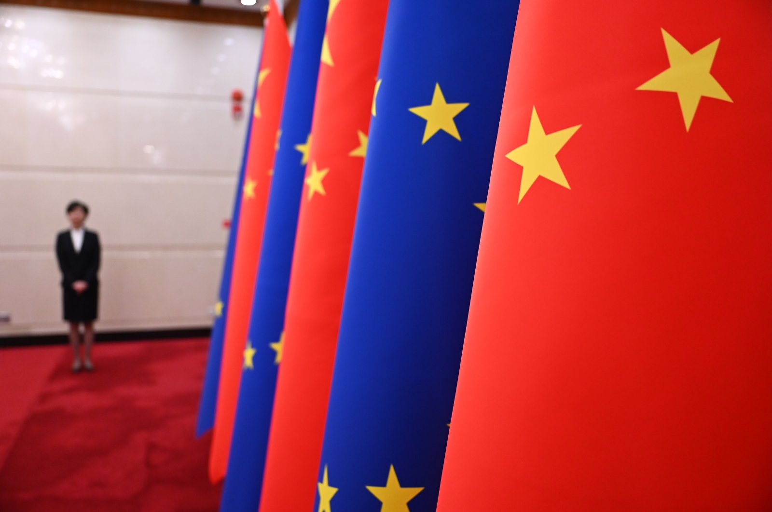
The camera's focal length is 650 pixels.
What's the range from the camera to the blue flag fabric located at x=223, y=299? Use meters. A rough figure will do. -> 3.4
